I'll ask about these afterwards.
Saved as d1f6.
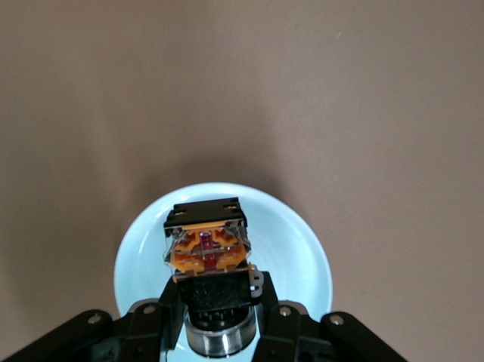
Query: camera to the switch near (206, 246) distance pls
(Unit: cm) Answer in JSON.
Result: {"result_cm": 12.4}
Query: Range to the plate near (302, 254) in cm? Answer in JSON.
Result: {"result_cm": 24.6}
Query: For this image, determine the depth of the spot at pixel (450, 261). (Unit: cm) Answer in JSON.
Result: {"result_cm": 24.7}
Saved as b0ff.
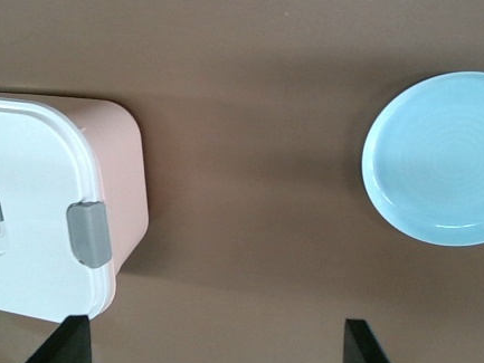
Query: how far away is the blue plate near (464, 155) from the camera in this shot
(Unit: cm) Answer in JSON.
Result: {"result_cm": 43.2}
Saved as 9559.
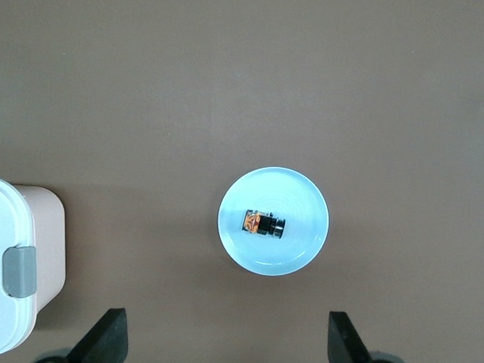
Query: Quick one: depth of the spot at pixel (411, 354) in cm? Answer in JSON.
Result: {"result_cm": 60.3}
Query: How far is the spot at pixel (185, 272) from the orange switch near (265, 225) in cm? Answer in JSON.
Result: {"result_cm": 16.8}
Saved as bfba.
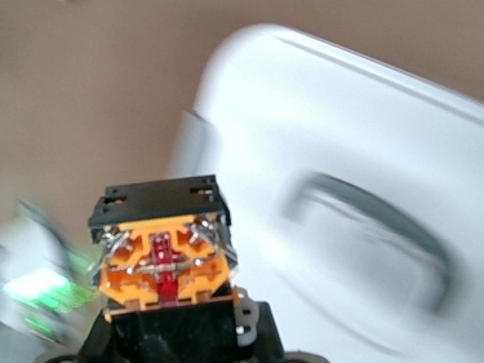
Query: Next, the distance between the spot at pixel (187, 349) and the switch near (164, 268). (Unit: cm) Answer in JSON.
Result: {"result_cm": 2.1}
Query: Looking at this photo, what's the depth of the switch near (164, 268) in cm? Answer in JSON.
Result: {"result_cm": 12.4}
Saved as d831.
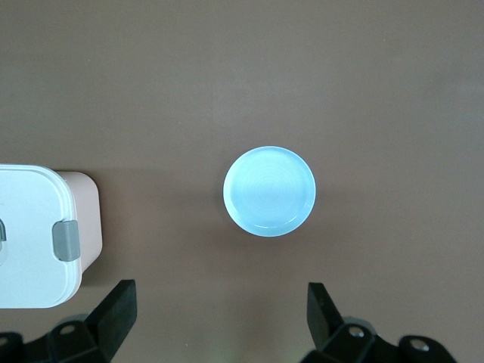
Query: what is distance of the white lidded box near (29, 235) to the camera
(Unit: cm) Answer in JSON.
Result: {"result_cm": 46.2}
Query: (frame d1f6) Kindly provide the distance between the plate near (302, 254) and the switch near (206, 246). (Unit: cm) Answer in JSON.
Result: {"result_cm": 14.3}
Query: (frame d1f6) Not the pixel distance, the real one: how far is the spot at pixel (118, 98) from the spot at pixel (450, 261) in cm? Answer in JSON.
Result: {"result_cm": 31.6}
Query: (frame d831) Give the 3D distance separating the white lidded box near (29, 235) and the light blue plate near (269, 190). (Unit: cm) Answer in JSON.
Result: {"result_cm": 42.3}
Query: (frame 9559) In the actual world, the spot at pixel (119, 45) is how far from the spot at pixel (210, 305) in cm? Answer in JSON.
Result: {"result_cm": 46.6}
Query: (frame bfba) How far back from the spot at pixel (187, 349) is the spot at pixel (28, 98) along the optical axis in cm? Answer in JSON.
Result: {"result_cm": 73.7}
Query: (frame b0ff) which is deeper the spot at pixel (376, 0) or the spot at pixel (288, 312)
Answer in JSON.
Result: {"result": "spot at pixel (288, 312)"}
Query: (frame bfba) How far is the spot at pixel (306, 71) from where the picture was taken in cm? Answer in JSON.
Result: {"result_cm": 32.5}
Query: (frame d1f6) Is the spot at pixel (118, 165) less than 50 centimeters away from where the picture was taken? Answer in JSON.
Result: {"result": true}
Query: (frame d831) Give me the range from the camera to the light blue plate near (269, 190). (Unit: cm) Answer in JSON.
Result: {"result_cm": 60.0}
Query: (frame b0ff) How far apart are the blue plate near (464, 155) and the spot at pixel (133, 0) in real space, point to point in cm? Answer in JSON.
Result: {"result_cm": 38.7}
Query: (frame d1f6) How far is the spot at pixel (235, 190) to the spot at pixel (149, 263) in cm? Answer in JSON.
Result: {"result_cm": 10.5}
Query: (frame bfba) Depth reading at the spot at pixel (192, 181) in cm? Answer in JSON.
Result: {"result_cm": 15.0}
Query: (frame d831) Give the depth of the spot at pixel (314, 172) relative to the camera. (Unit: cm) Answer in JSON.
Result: {"result_cm": 59.8}
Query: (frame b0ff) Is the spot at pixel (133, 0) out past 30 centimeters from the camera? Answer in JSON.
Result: {"result": true}
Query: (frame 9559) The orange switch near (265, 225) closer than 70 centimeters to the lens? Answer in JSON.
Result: {"result": true}
